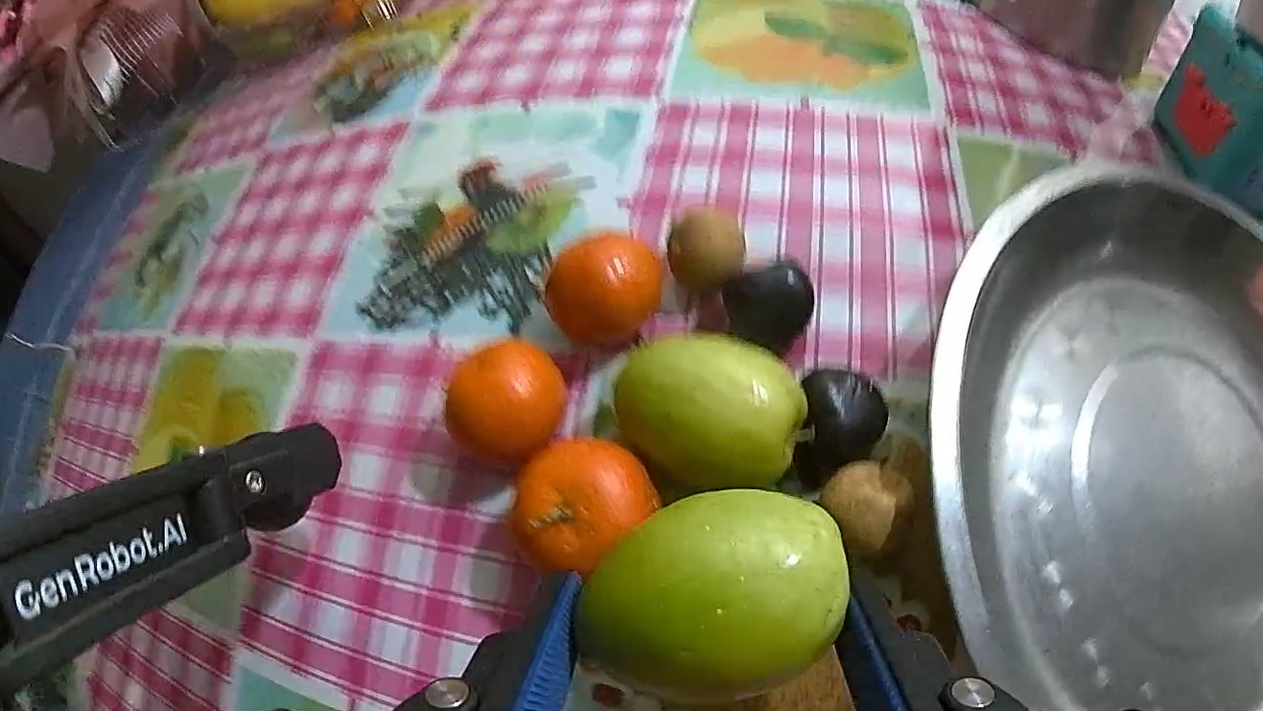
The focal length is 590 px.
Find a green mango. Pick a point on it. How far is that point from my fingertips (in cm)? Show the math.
Where the fingertips would meet: at (707, 592), depth ≈ 12.9 cm
Green mango: at (713, 409), depth ≈ 14.1 cm
Ahead = object depth − fingertip depth = 14.1 − 12.9 = 1.2 cm
Right of the fingertips ≈ 0.1 cm
Down from the fingertips ≈ -4.2 cm
Distance = √(ahead² + right² + down²) = √(1.2² + 0.1² + (-4.2)²) = 4.4 cm
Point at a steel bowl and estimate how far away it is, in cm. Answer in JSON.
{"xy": [1165, 491], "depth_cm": 15.7}
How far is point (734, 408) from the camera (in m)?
0.14
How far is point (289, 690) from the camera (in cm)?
15.3
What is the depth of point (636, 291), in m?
0.17
